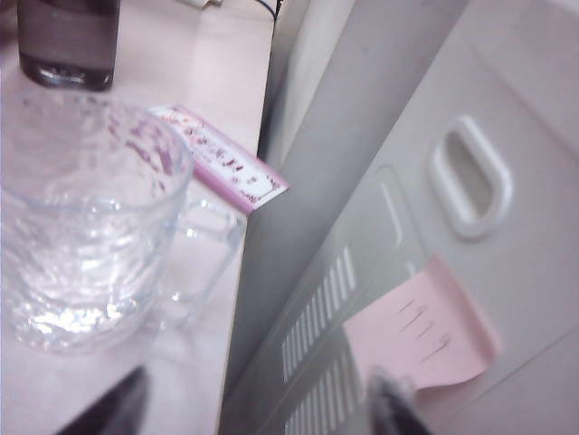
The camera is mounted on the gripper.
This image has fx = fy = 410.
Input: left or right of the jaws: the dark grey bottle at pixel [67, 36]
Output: Looks like left.
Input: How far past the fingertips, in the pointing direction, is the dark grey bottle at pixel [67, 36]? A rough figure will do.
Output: Something like 27 cm.
